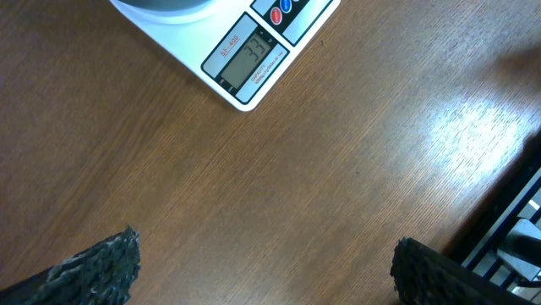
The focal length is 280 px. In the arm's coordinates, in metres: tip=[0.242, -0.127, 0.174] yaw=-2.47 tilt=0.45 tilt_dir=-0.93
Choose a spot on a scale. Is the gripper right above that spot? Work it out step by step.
Scale: at (237, 41)
Spot straight below the gripper: (267, 184)
Error right in the picture ≈ -0.028 m
Error up in the picture ≈ 0.136 m
Picture right, in the arm's axes = (cos(yaw), sin(yaw)) = (cos(-2.47), sin(-2.47)) = (-0.783, -0.622)
Picture up, in the arm's axes = (-sin(yaw), cos(yaw)) = (0.622, -0.783)
Move = error right × picture right + error up × picture up = -0.028 × (-0.783, -0.622) + 0.136 × (0.622, -0.783) = (0.107, -0.089) m
Goal = tip + move = (0.242, -0.127) + (0.107, -0.089) = (0.349, -0.216) m
Distance to move = √(0.107² + (-0.089)²) = 0.139 m
Lined up (within 0.02 m)? 0.139 ≥ 0.02, so no
